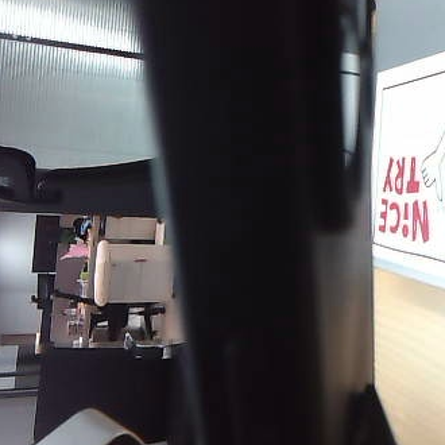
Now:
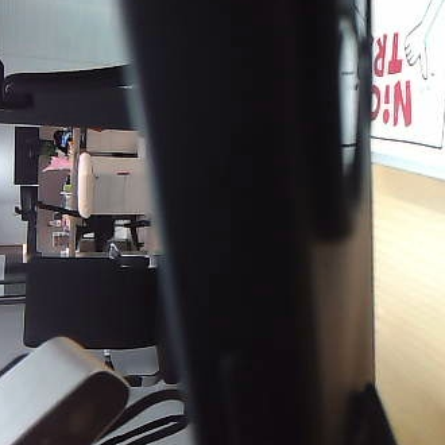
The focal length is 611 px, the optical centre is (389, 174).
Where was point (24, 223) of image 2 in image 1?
[39, 311]
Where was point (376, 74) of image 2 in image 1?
[396, 192]
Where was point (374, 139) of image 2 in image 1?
[394, 251]
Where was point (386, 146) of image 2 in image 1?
[405, 258]
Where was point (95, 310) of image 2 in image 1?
[106, 403]
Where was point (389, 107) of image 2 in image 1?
[407, 222]
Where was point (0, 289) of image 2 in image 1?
[11, 381]
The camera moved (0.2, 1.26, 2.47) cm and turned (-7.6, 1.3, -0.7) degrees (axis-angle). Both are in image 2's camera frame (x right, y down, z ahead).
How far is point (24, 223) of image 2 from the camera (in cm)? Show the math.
Same point in image 1: (39, 311)
Lens distortion: small
Corrected for the turn = (39, 311) rotated by (7.6, -1.3, 0.7) degrees = (27, 225)
Shift in x = 27 - 24 = 3 px, too small to triangulate
Depth ~ 438.5 cm
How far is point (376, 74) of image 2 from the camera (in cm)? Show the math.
Same point in image 1: (396, 192)
Lens distortion: small
Corrected for the turn = (396, 192) rotated by (7.6, -1.3, 0.7) degrees = (382, 111)
Shift in y = 111 - 74 = 37 px
Pixels from centre = 111 - 174 = -63 px
Depth = (focal length * move down - pixels from centre * move ahead) / shift = (611 * 1.26 - (-63) * 2.47) / 37 = (769.86 - (-155.61)) / 37 = 925.47 / 37 = 25.0 cm
